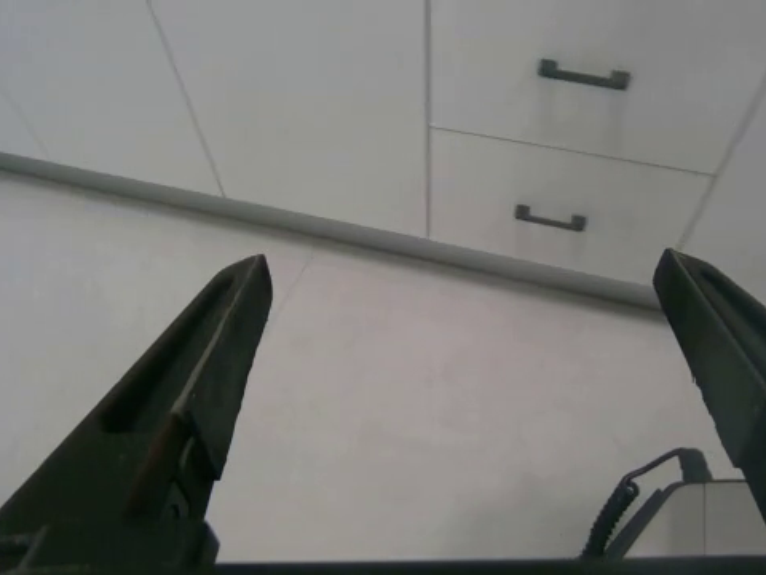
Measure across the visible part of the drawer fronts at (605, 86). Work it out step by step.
Real size ≈ 34.2 cm
Opposite edges: (433, 86), (755, 86)
Apparent size = 755 - 433 = 322 px
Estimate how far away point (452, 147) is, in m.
0.668
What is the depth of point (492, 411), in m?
0.735
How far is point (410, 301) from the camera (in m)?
0.848
